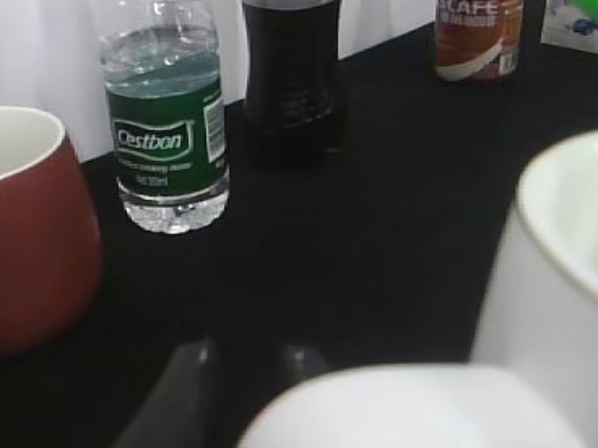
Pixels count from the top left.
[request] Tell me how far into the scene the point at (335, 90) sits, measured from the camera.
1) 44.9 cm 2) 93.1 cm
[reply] 1
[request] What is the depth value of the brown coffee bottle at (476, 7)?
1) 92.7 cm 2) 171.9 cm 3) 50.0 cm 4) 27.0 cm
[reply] 3
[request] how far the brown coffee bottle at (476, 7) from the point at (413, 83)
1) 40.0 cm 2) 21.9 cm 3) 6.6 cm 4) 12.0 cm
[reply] 3
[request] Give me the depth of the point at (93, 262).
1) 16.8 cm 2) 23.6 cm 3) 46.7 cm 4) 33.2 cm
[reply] 4
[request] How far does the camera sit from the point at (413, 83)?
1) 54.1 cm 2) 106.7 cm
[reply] 1
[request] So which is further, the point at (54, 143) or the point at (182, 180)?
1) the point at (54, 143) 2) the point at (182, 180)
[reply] 2
